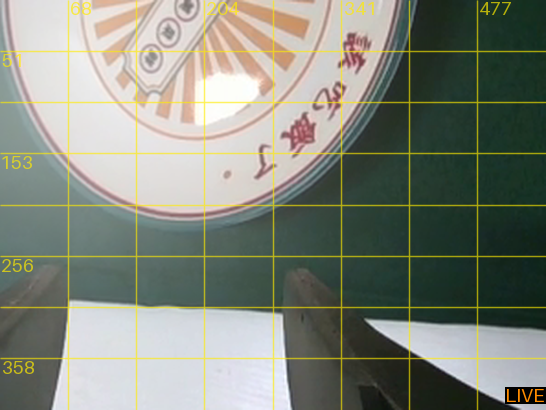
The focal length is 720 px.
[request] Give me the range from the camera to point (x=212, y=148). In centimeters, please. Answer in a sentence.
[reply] Relative to the camera, point (x=212, y=148) sits at a depth of 29.6 cm.
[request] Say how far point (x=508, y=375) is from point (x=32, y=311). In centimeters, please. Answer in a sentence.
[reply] distance from point (x=508, y=375) to point (x=32, y=311) is roughly 19.5 cm
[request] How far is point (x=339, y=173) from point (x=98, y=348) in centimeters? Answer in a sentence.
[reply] From point (x=339, y=173) to point (x=98, y=348) it is 15.9 cm.
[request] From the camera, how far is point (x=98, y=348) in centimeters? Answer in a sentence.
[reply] The camera is separated from point (x=98, y=348) by 35.5 cm.
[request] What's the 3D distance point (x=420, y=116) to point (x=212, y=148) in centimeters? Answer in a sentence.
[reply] The segment joining point (x=420, y=116) and point (x=212, y=148) has a length of 8.4 cm.
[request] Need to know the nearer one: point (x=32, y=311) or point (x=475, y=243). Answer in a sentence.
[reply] Between point (x=32, y=311) and point (x=475, y=243), the lens is nearest to point (x=32, y=311).
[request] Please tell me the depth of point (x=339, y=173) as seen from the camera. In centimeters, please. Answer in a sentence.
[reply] The distance from the camera to point (x=339, y=173) is 27.8 cm.
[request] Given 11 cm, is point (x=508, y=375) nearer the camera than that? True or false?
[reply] false
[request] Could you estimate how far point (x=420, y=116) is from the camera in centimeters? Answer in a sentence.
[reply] The depth of point (x=420, y=116) is 26.2 cm.
